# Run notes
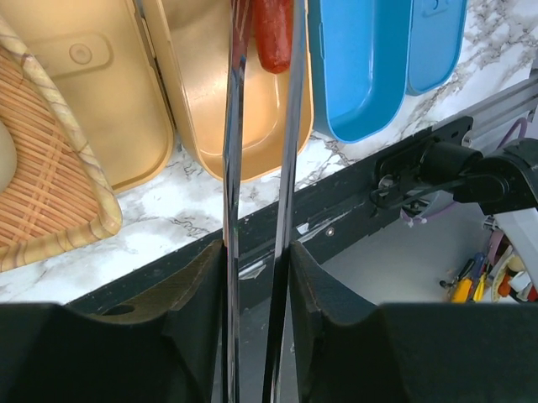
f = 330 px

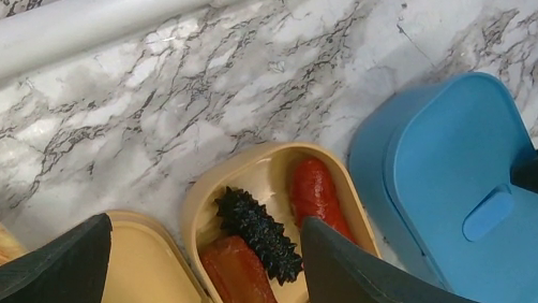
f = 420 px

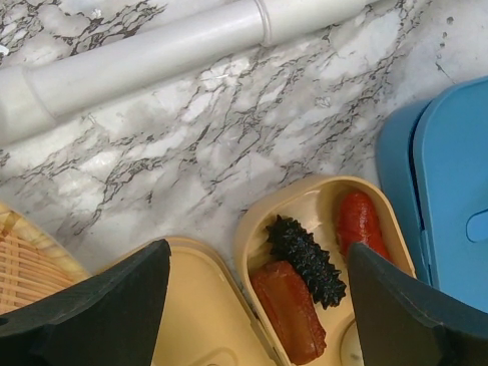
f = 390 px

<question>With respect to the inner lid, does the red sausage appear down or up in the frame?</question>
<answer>Down</answer>
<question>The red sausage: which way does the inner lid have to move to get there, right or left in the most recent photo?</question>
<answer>Left</answer>
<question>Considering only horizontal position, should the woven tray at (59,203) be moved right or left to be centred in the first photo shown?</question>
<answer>Right</answer>
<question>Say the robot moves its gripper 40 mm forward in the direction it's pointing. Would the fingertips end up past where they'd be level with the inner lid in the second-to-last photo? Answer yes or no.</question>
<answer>No</answer>
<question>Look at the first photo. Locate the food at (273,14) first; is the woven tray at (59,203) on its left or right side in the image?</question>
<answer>Left</answer>
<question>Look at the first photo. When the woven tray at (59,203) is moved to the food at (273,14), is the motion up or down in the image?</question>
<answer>Up</answer>
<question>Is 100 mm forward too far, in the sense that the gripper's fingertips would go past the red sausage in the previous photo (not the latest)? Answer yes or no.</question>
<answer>Yes</answer>
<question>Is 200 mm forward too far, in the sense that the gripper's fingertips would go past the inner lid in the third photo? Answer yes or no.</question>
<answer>Yes</answer>
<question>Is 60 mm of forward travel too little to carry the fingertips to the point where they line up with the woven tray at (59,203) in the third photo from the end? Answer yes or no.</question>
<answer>No</answer>
